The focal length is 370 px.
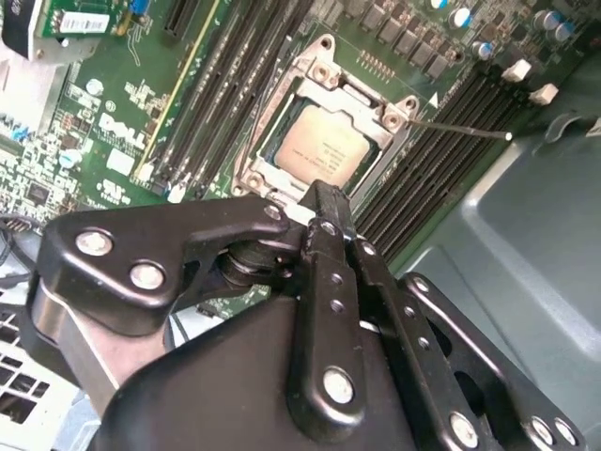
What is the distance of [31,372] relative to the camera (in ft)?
0.772

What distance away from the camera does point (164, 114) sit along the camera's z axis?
175mm

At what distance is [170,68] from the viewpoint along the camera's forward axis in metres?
0.197

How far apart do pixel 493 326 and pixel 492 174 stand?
0.324ft

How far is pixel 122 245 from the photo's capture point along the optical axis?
0.232 ft

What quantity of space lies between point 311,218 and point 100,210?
7.0 centimetres

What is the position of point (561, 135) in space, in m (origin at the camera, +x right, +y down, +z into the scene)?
(0.138, -0.046, 0.193)

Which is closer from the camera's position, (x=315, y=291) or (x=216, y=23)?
(x=315, y=291)

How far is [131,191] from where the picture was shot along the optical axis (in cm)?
22.9

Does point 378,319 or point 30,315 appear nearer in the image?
point 30,315

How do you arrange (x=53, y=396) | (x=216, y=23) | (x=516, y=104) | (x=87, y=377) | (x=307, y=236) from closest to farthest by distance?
(x=87, y=377) → (x=307, y=236) → (x=216, y=23) → (x=516, y=104) → (x=53, y=396)

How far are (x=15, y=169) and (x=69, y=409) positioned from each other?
0.142 meters

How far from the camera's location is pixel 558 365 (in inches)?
5.40

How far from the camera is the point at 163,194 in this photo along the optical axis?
0.221 m

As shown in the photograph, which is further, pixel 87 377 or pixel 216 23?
pixel 216 23

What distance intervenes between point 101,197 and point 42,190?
0.036 metres

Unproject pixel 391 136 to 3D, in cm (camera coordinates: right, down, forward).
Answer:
(5.1, -4.9, 20.8)

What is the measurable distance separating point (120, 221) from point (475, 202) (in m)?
0.210

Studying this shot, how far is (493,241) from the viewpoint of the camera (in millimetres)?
197

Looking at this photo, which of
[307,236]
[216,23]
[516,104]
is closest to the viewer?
[307,236]

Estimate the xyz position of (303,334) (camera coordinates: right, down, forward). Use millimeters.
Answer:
(1, 21, 71)

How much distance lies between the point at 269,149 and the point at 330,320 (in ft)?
0.501

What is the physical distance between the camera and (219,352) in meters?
0.065
